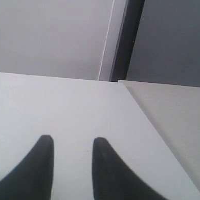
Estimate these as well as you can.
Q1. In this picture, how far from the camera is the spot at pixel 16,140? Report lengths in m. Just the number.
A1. 0.46

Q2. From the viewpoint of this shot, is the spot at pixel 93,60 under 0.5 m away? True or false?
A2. False.

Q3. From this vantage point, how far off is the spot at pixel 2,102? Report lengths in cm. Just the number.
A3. 58

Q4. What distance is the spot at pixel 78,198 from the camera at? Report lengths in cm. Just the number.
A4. 38

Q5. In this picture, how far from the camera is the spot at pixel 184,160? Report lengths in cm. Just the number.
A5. 50

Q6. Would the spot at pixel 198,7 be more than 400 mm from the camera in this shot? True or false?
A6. True.

